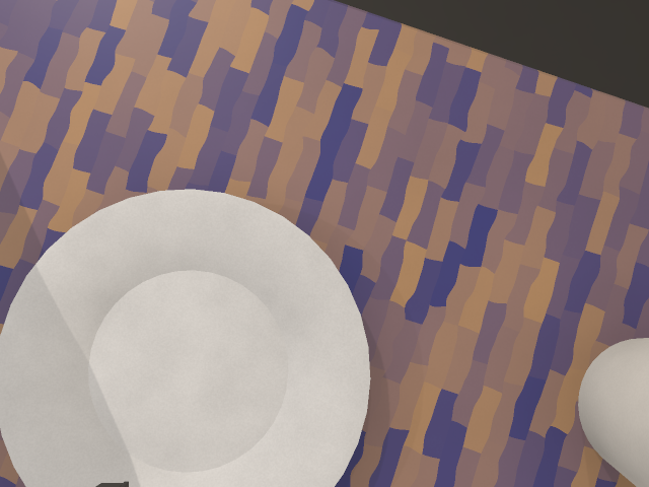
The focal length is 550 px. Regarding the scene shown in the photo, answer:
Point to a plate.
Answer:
[183, 352]

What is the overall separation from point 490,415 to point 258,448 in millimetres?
98

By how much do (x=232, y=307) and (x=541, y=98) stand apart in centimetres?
16.2

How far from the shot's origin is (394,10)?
1.209 metres

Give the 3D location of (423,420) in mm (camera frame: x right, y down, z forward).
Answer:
(41, 74, 230)

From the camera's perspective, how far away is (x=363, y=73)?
0.785ft

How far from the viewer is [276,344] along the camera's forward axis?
22.4 centimetres

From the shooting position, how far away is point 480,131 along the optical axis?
0.792ft

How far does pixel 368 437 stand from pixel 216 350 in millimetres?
73

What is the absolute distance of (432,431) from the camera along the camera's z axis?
23.0cm

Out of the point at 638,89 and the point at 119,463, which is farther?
the point at 638,89

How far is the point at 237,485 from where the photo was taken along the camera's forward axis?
21.4 cm

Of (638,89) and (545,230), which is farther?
(638,89)

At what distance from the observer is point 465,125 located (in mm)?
241

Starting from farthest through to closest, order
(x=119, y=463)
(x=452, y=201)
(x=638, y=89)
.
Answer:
(x=638, y=89)
(x=452, y=201)
(x=119, y=463)

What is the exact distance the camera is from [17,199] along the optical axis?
0.735 ft

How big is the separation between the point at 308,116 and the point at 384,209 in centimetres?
5.2

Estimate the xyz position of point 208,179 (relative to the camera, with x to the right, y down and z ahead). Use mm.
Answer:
(-50, -27, 231)
